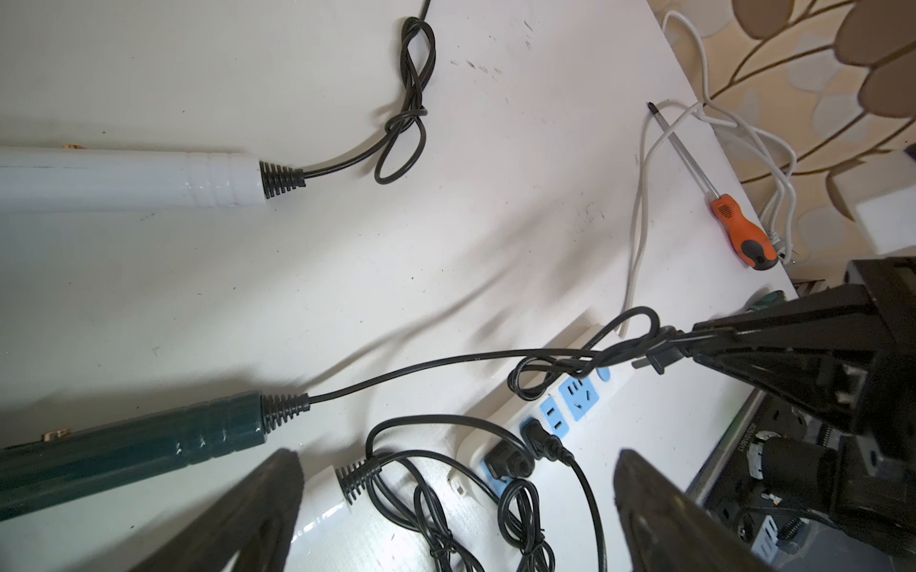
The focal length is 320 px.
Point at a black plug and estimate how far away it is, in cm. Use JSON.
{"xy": [545, 444], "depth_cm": 24.0}
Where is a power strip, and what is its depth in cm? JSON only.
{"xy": [570, 400], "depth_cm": 28.0}
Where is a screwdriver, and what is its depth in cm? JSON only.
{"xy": [752, 245], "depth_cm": 41.3}
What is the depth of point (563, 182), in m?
0.349
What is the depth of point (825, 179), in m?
0.457
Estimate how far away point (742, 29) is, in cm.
44.2
